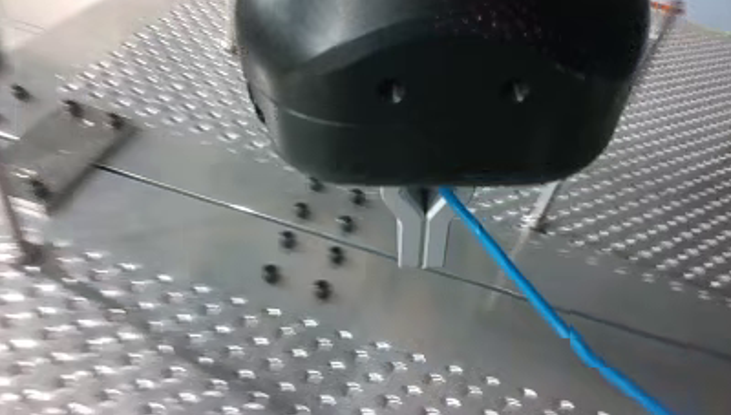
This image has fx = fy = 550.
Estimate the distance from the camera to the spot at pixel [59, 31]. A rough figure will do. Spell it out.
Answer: forty-seven centimetres
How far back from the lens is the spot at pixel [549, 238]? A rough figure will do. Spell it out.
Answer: thirty-nine centimetres
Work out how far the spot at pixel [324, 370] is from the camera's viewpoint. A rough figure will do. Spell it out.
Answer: twenty-eight centimetres
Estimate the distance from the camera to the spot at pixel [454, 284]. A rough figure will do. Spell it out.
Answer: thirty-four centimetres
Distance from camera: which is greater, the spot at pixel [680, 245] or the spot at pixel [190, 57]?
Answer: the spot at pixel [190, 57]
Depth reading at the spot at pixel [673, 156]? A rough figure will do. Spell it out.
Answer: fifty-two centimetres
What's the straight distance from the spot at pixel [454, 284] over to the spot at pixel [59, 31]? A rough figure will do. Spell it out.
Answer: thirty-eight centimetres
